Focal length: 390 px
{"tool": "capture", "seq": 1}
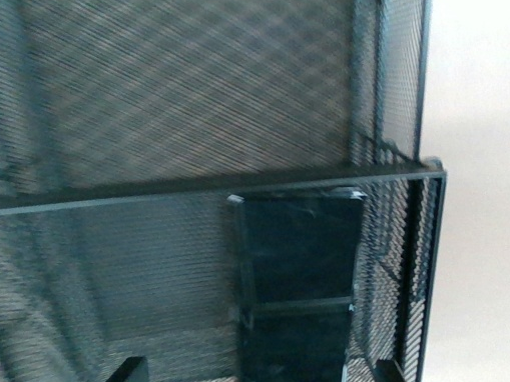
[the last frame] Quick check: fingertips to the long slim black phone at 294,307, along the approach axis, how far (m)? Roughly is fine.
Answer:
0.06 m
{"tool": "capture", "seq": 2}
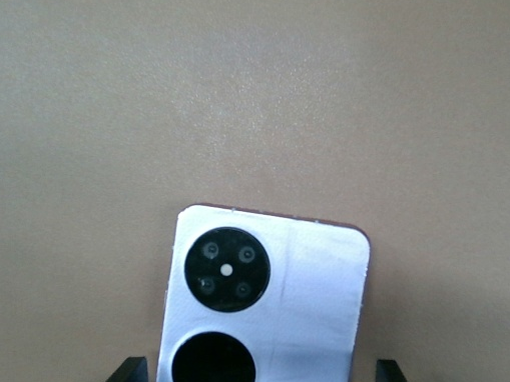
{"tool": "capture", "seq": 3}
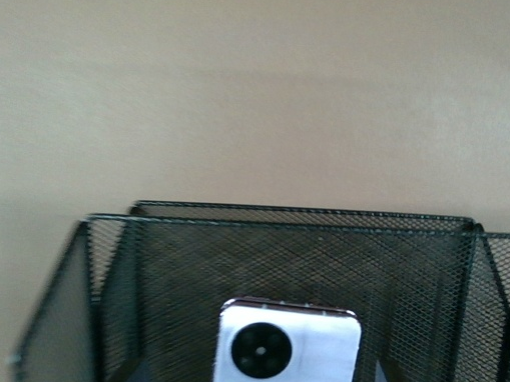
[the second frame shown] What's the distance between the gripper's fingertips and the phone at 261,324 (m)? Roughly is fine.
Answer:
0.03 m
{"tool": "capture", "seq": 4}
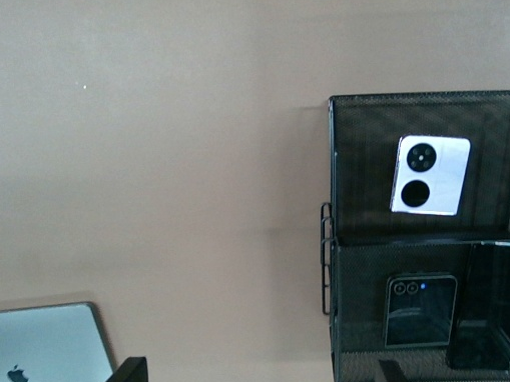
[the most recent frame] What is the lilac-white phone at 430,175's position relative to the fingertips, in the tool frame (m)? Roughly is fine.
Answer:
0.16 m to the right, 0.09 m up, 0.26 m forward
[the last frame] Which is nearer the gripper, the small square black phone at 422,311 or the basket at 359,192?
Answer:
The small square black phone
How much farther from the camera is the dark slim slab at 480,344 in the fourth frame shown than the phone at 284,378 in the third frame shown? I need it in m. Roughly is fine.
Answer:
0.22 m
